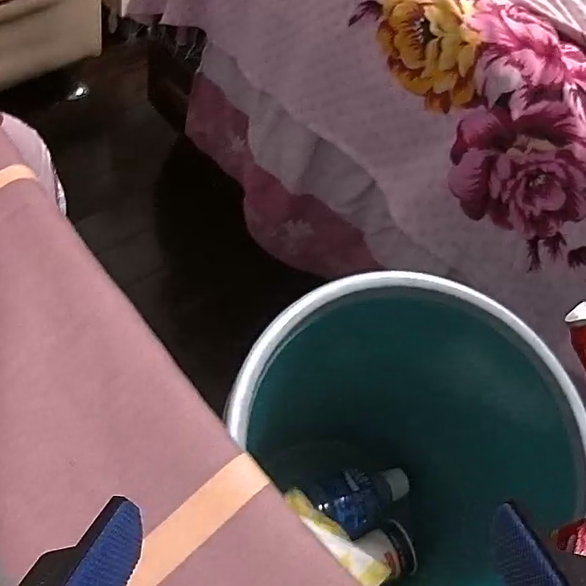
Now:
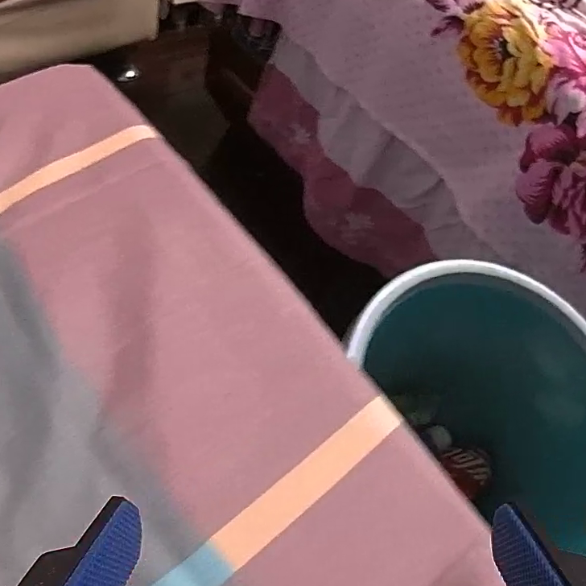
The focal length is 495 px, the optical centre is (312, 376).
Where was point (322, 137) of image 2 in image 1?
[252, 144]
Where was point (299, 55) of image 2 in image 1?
[223, 60]
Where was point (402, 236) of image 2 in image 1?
[344, 242]
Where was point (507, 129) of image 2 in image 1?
[436, 118]
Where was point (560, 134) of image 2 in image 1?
[493, 117]
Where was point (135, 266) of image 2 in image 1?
out of view
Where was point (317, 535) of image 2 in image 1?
out of view
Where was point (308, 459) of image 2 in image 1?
[154, 533]
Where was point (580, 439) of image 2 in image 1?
[533, 460]
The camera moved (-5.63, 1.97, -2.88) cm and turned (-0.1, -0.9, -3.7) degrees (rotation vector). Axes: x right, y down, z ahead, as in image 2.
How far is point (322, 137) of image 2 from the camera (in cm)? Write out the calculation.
In image 1: (252, 144)
Lens distortion: too large to triangulate
Estimated depth ≈ 56.1 cm
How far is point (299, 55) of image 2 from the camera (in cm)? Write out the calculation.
In image 1: (223, 60)
Lens distortion: too large to triangulate
Estimated depth ≈ 52.7 cm
